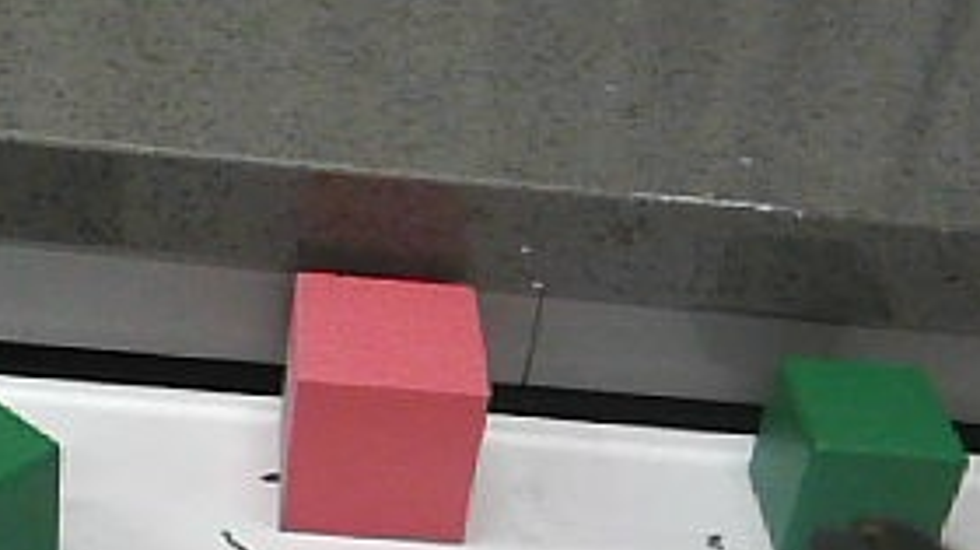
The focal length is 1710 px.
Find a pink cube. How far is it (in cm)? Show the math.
Pixel: (386, 387)
Opposite edges: (375, 534), (396, 282)
Span in pixels = √((396 - 375)² + (534 - 282)²) = 253 px
True span ≈ 8.0 cm
Distance = focal length × true span / span in pixels = 1710 × 8.0 / 253 = 54.1 cm
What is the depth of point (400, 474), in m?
0.528
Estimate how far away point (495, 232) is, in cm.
56.6
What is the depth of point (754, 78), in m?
0.645
